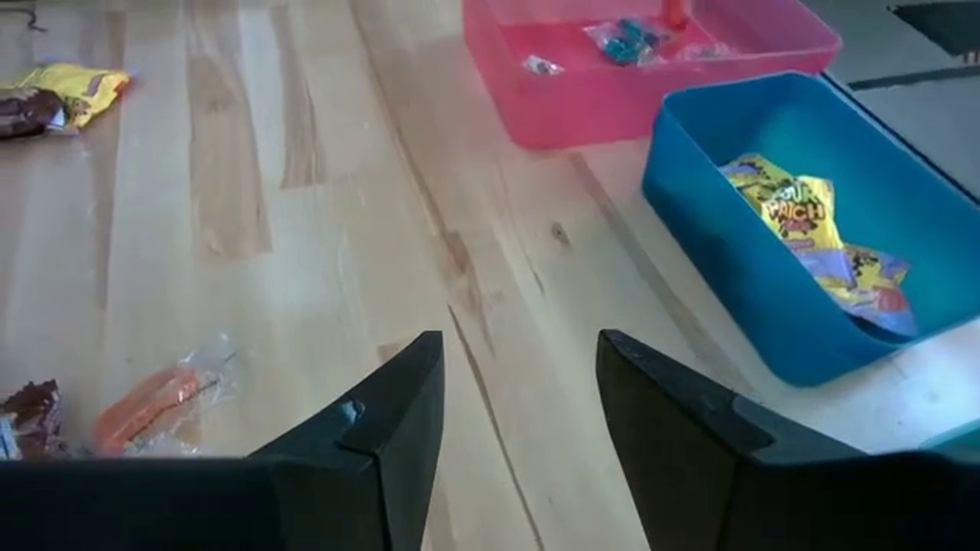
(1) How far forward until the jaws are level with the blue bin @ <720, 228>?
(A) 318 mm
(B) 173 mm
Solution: B
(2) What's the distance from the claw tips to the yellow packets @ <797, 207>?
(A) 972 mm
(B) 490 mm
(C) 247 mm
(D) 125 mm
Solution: C
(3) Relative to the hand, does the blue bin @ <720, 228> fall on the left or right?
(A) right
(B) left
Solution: A
